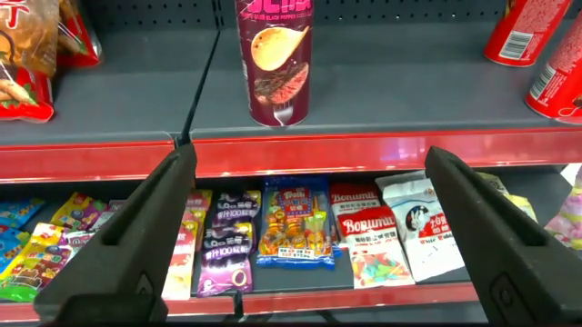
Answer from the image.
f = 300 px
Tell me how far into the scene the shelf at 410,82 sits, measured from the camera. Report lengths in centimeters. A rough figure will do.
Roughly 37 centimeters.

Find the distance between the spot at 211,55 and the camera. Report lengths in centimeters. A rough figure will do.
Roughly 44 centimeters.

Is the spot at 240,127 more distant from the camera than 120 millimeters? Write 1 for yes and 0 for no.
1

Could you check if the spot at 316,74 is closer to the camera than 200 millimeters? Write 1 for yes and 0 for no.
0

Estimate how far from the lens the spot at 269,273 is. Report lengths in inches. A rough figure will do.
Roughly 25 inches.

